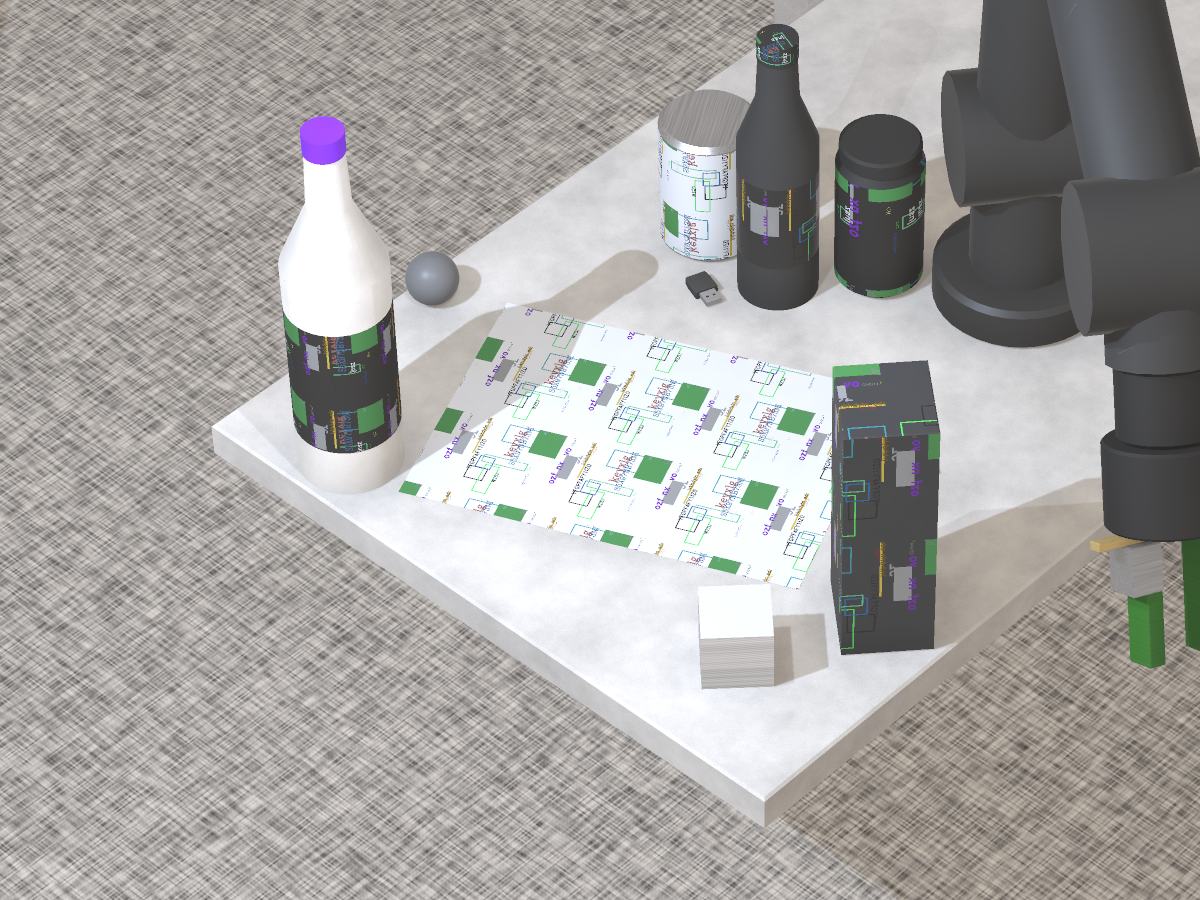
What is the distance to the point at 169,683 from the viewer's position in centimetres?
430.4

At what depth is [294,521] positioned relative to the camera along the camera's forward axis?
14.608 ft

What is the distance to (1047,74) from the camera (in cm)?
324.5

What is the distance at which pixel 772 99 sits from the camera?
3.325m

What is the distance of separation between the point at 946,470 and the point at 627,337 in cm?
26.7

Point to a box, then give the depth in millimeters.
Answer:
[884,506], 3095 millimeters

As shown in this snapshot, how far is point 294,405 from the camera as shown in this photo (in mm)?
3288

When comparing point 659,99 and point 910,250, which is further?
point 659,99

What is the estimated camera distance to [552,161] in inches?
189.84

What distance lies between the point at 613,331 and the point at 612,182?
0.167m

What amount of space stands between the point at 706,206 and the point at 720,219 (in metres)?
0.017

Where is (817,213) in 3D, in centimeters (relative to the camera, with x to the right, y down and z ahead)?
(15.7, -17.1, 340.5)

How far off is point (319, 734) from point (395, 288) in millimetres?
604

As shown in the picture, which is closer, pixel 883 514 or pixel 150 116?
pixel 883 514

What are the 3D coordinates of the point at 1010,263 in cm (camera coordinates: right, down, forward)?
(29.5, -13.4, 338.3)

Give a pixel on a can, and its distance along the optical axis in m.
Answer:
(699, 173), 3.421 m

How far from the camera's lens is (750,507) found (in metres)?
3.296

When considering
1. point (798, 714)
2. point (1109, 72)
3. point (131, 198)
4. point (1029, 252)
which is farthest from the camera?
point (131, 198)

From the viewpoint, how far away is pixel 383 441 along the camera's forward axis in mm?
3295
